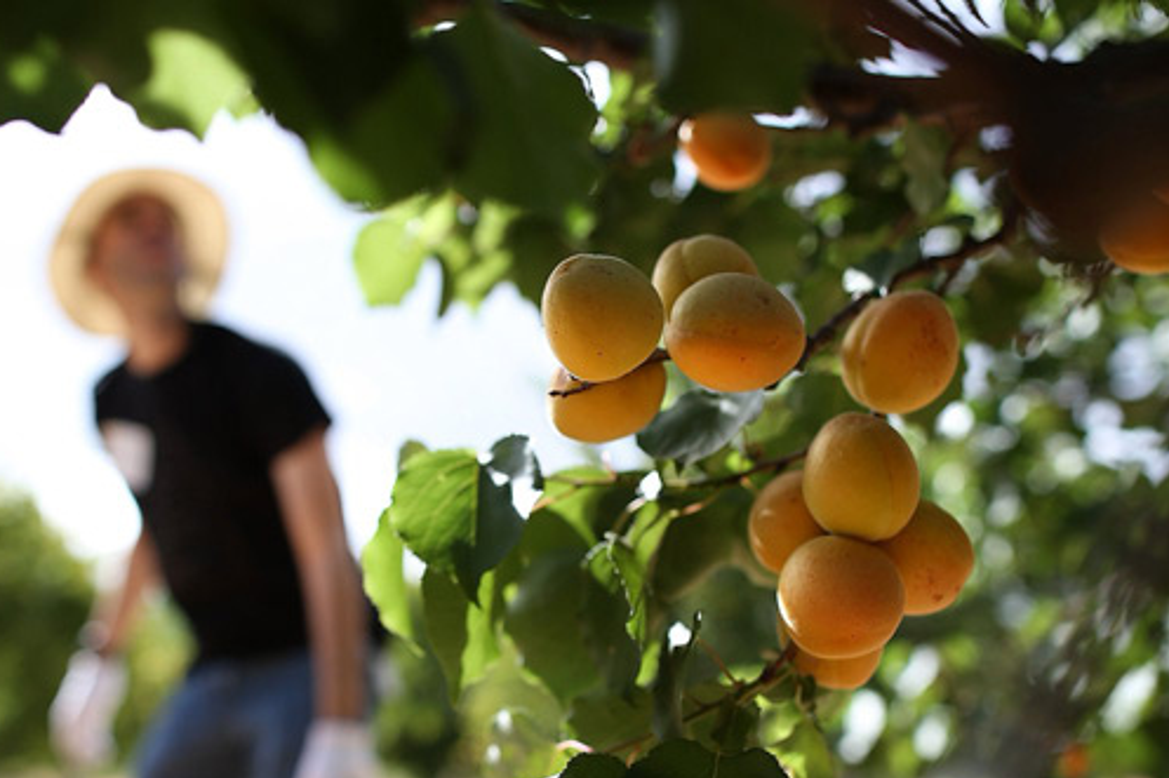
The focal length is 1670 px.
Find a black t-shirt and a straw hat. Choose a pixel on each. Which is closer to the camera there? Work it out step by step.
Black t-shirt: at (217, 483), depth ≈ 252.7 cm
Straw hat: at (196, 243), depth ≈ 326.8 cm
Compare the depths: 252.7 < 326.8
Answer: black t-shirt
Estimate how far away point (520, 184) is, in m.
1.075
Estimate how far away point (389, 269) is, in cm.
174.2
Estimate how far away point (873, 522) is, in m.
1.312
